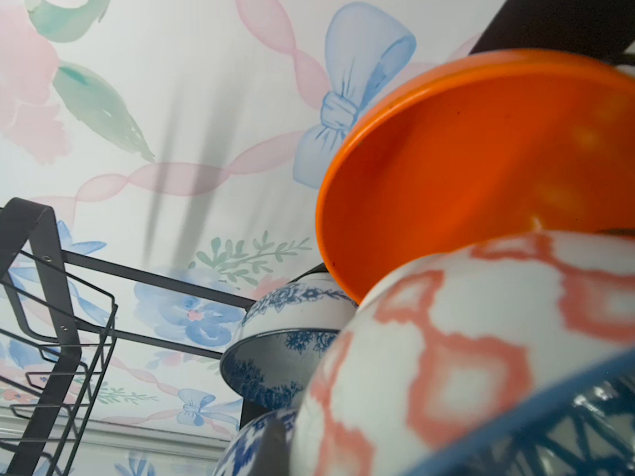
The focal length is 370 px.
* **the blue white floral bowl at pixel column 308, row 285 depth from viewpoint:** 197 millimeters
